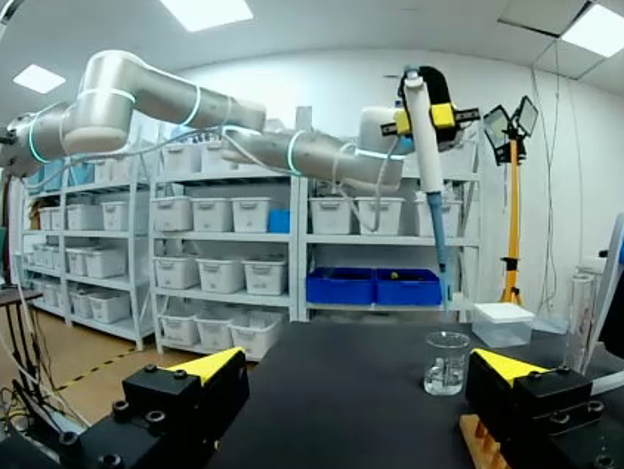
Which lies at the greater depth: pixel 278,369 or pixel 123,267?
pixel 123,267
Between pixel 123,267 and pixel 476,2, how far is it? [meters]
3.72 metres
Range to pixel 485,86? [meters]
2.21 metres
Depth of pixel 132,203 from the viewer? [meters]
2.19 metres
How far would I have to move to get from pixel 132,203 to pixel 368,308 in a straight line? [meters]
1.95 metres
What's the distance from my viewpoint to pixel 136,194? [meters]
2.36 metres
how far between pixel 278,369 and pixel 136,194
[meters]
2.43 metres
